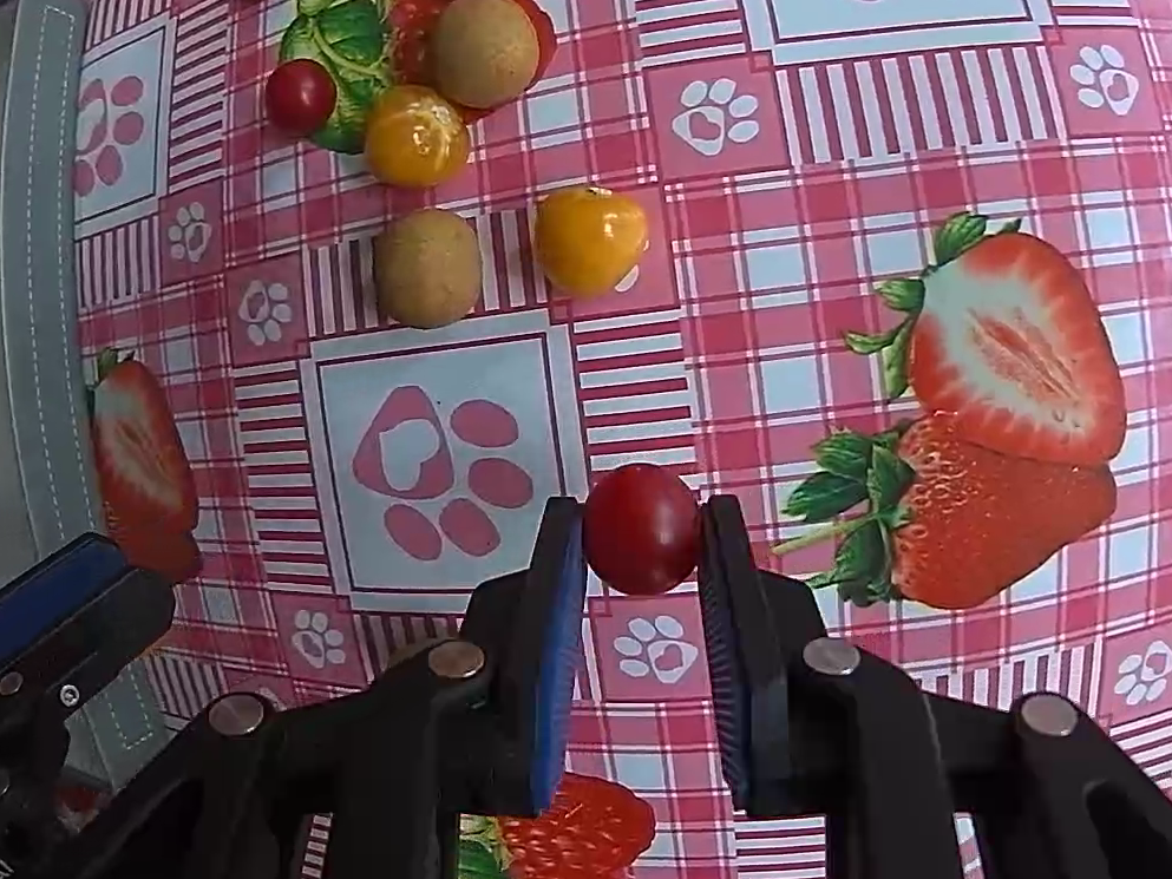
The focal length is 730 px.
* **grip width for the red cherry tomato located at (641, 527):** 1.8 centimetres
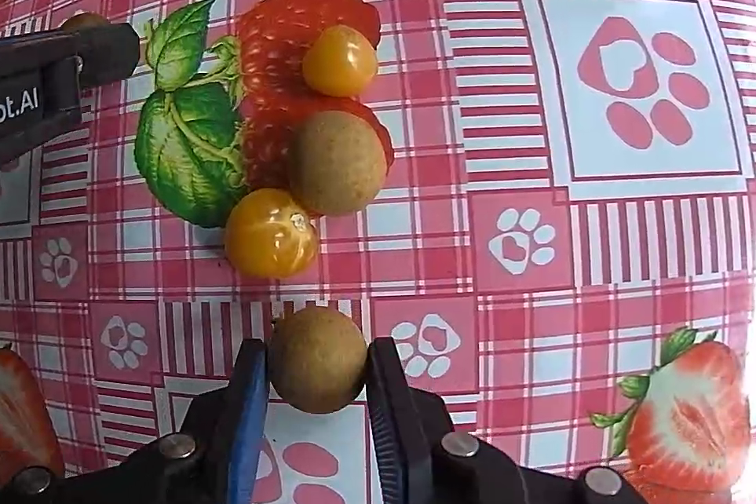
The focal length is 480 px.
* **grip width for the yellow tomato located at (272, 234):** 2.5 centimetres
